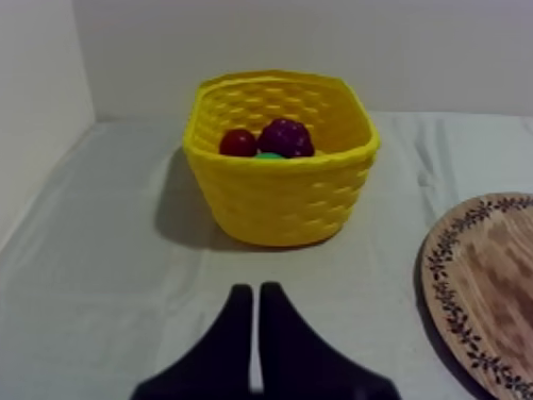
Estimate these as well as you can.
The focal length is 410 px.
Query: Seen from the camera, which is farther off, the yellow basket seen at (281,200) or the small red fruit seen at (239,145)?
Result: the small red fruit
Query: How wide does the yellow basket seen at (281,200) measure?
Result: approximately 0.173 meters
